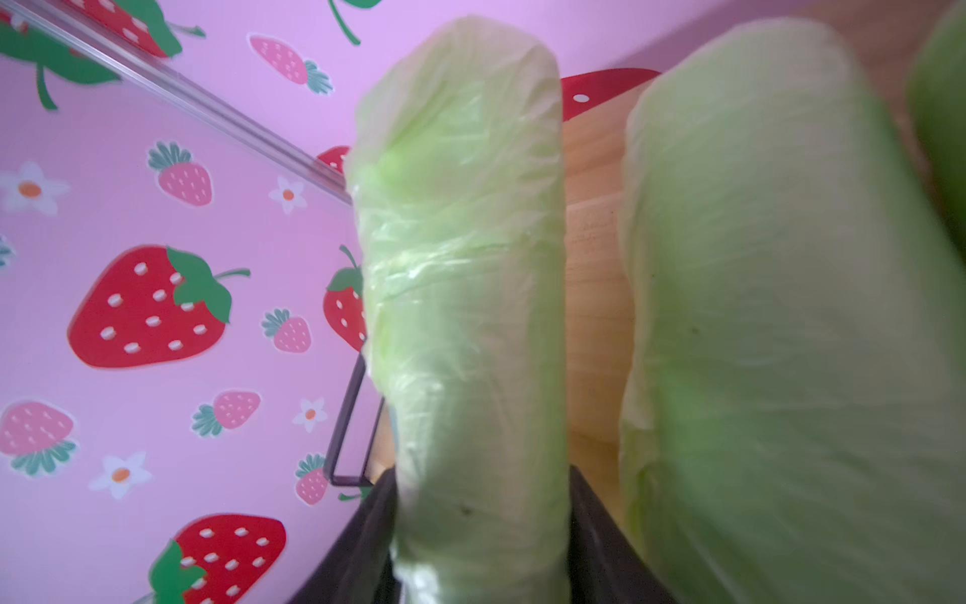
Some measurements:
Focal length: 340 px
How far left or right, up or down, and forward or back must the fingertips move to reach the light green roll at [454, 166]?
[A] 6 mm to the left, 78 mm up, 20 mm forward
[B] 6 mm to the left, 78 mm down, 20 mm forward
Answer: A
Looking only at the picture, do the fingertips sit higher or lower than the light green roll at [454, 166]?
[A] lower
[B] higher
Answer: A
